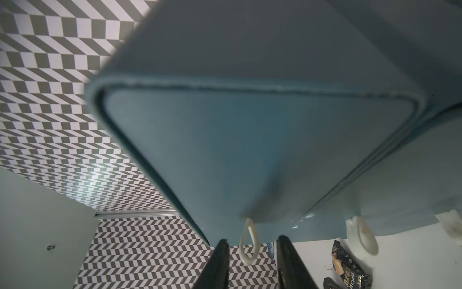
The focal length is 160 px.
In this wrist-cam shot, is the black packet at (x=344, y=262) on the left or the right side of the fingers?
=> right
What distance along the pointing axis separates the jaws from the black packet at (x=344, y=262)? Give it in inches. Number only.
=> 3.8
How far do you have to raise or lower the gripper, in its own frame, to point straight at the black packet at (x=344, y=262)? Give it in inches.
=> down: 7.0
